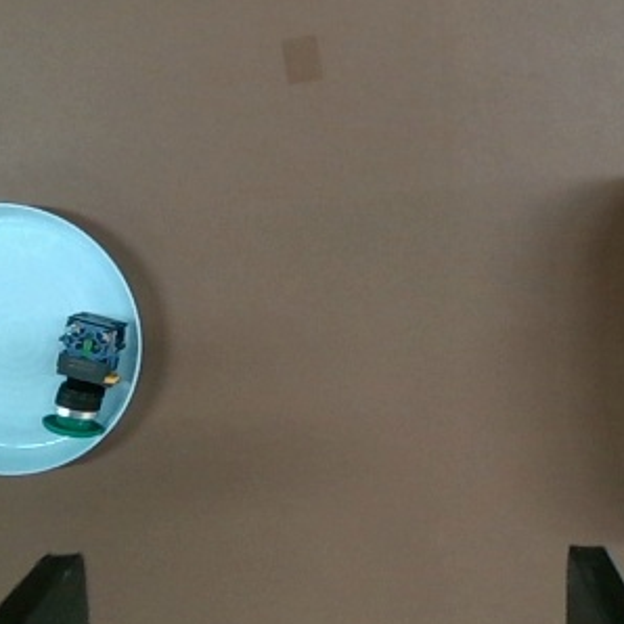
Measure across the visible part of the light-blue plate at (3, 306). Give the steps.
Real size ≈ 18.5 cm
Opposite edges: (3, 204), (3, 474)
Size in the image = 474 - 204 = 270 px
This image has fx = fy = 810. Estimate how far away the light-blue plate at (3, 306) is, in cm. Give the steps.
Depth = focal length · real size / size in the image = 810 · 18.5 / 270 = 55.5 cm
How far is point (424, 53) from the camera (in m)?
0.537
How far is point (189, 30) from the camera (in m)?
0.538
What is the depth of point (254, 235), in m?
0.550
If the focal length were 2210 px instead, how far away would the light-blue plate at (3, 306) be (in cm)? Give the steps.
Depth = focal length · real size / size in the image = 2210 · 18.5 / 270 = 151.4 cm
